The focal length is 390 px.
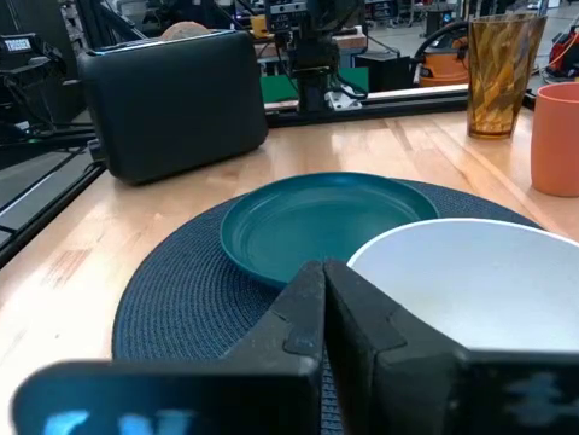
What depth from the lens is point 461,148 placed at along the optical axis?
1.843ft

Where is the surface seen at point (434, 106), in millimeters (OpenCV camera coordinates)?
(263, -200, 716)

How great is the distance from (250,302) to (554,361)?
0.954ft

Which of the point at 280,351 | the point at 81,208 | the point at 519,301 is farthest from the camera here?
the point at 81,208

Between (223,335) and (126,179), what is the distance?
335 millimetres

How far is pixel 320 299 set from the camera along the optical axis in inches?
3.15

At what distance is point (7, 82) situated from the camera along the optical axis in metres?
0.712

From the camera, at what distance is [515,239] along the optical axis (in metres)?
0.250

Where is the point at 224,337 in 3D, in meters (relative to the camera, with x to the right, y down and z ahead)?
(-0.048, 0.088, 0.287)

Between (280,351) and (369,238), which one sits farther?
(369,238)

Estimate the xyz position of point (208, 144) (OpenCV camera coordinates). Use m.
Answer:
(-0.120, -0.107, 0.570)

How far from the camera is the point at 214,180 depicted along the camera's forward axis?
54.6 cm

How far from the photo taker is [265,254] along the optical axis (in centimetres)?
35.4

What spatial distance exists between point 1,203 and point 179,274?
410 millimetres

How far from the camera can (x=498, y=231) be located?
254 mm

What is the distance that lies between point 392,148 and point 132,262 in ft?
1.309

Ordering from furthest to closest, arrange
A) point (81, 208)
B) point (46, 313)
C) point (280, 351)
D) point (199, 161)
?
point (199, 161) > point (81, 208) > point (46, 313) > point (280, 351)

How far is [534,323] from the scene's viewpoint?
24.0 cm

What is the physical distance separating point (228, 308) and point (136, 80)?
33.1 centimetres

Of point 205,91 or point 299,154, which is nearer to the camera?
point 205,91

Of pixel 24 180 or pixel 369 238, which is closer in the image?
pixel 369 238

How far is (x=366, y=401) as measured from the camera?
68mm

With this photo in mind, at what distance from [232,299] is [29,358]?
0.160 m
